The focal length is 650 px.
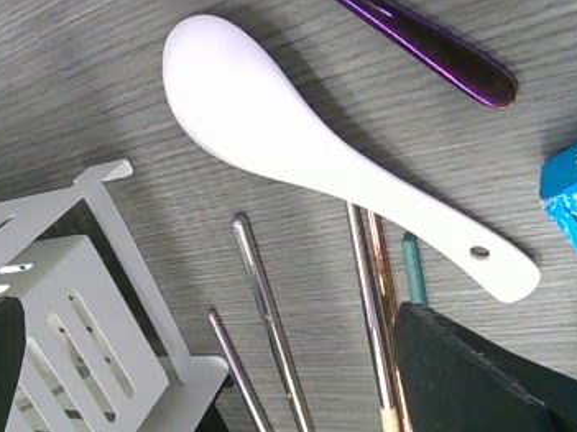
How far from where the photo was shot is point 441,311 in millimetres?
228

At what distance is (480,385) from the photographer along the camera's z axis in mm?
105

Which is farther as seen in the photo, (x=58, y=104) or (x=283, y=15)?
(x=58, y=104)

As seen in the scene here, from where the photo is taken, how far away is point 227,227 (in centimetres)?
24.2

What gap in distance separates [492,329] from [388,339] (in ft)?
0.119

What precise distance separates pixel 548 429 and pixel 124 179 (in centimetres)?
19.5

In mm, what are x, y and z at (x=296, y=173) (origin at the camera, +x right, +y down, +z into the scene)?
(2, -13, 202)

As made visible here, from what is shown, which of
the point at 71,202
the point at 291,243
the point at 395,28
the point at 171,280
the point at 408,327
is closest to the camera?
the point at 408,327

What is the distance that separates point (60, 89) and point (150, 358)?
111 mm

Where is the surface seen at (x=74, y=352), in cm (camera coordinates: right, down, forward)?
(-7.8, 5.0, 22.6)

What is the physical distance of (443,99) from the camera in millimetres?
189

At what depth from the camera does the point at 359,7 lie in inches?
7.09

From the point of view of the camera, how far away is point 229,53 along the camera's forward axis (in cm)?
19.1

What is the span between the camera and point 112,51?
0.719 ft

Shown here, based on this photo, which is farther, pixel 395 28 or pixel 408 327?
pixel 395 28

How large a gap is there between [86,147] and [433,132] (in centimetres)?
13.1

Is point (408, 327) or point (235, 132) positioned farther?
point (235, 132)

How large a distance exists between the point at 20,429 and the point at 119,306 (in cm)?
6.2

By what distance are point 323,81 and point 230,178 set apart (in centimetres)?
5.2

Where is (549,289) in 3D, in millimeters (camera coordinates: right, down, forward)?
(81, 23, 210)

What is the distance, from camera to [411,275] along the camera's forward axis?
0.724 ft

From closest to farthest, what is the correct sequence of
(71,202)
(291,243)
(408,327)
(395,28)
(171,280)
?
(408,327), (395,28), (71,202), (291,243), (171,280)

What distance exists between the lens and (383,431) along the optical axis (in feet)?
0.865
